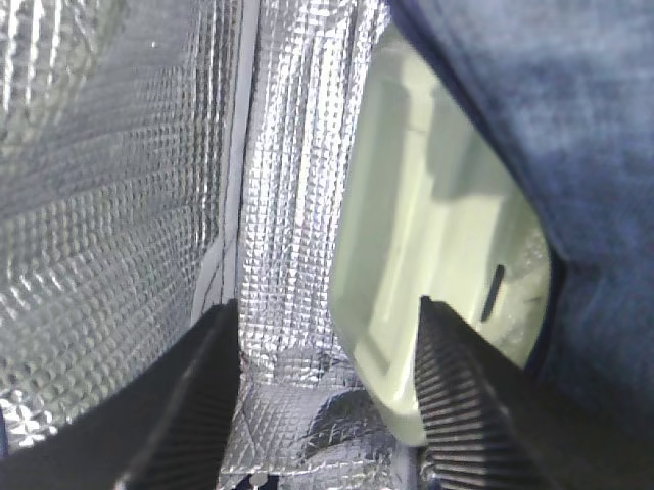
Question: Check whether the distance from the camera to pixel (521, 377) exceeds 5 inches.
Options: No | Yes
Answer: No

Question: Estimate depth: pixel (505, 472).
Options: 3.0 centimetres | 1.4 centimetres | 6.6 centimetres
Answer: 6.6 centimetres

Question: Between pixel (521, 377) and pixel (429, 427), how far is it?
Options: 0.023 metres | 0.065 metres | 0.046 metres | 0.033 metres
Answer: 0.033 metres

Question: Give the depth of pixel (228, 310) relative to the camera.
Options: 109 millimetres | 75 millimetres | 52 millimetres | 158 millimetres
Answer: 109 millimetres

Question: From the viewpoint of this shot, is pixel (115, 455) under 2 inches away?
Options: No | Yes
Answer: No

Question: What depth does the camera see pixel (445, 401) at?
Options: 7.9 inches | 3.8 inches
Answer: 3.8 inches

